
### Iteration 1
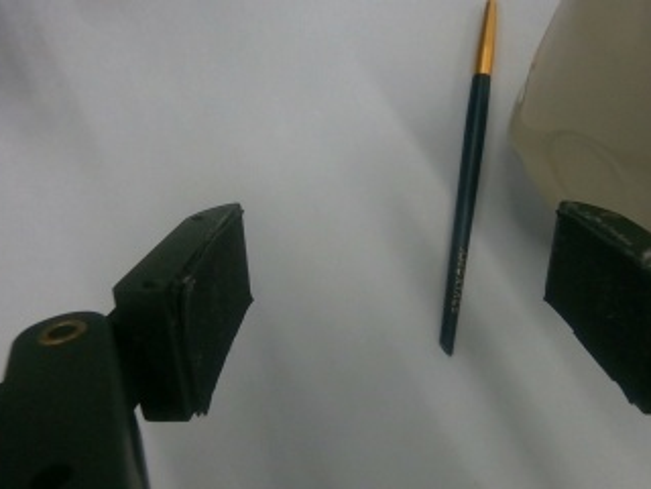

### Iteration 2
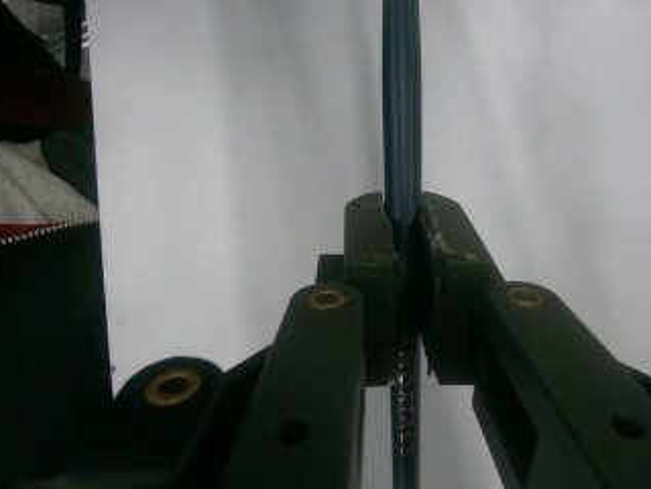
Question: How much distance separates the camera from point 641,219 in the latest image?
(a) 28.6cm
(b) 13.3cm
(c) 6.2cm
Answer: (b)

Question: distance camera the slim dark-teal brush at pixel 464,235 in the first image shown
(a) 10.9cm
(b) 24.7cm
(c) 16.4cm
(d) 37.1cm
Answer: (c)

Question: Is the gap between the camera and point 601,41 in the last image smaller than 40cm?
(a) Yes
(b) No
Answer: (a)

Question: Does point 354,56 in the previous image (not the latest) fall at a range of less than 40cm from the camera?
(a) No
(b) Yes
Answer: (b)

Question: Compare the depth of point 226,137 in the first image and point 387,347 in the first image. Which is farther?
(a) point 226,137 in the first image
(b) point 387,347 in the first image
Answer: (a)

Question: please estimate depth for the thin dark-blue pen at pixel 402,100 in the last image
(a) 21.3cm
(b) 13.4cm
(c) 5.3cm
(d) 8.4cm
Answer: (d)

